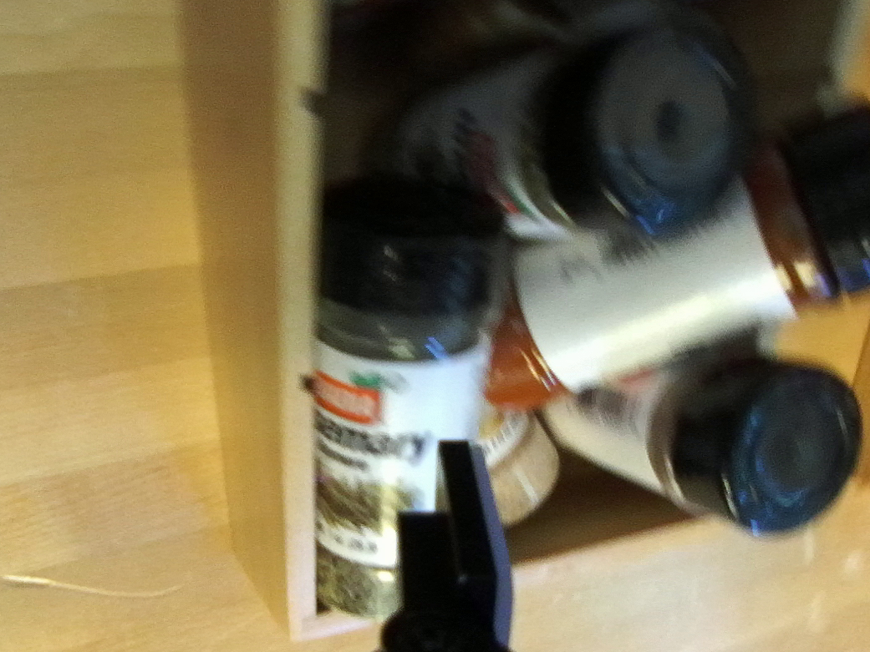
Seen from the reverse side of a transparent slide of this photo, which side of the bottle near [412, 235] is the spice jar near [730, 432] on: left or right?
left
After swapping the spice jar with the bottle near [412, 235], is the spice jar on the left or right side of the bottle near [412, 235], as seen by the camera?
left
